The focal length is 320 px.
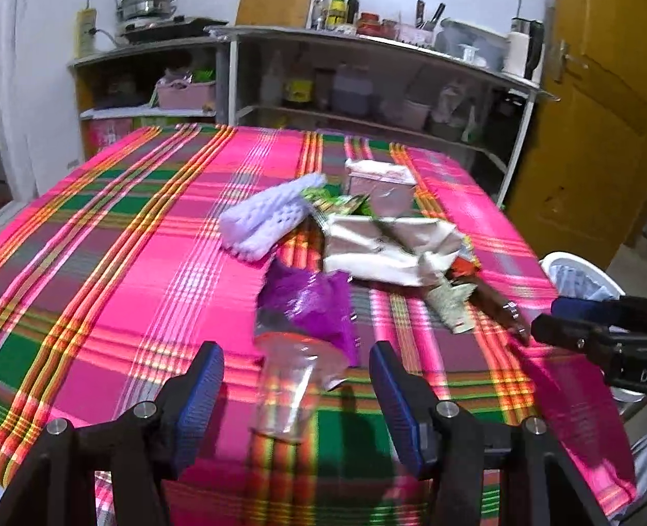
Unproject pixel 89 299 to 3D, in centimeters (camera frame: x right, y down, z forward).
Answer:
(-16.1, 2.5, 17.5)

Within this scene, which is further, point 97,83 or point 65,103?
point 97,83

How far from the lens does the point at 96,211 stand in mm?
258

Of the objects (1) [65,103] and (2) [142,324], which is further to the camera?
(1) [65,103]

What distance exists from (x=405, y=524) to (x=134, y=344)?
6.77 inches

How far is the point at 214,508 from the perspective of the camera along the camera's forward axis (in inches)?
3.88

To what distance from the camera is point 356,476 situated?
12.1 cm

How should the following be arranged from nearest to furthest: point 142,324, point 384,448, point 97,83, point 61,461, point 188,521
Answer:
point 61,461 → point 188,521 → point 384,448 → point 142,324 → point 97,83

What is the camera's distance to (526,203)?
3.709ft

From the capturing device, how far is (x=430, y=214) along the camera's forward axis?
332mm

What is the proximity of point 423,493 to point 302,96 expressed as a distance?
1327mm

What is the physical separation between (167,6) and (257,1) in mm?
456

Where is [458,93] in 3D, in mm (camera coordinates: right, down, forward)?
(519, -630, 990)

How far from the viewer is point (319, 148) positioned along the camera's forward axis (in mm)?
457

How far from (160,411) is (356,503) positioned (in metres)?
0.097

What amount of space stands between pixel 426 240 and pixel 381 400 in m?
0.123

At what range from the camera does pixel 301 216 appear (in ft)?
0.835

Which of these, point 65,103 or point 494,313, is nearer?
point 494,313

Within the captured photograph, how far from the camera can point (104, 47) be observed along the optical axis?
0.915m

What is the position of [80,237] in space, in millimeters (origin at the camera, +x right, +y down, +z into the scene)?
(-218, -23, 224)

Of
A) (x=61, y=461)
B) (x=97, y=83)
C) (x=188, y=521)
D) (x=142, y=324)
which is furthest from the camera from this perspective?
(x=97, y=83)

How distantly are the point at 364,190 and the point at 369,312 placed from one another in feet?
0.450

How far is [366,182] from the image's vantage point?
11.83 inches
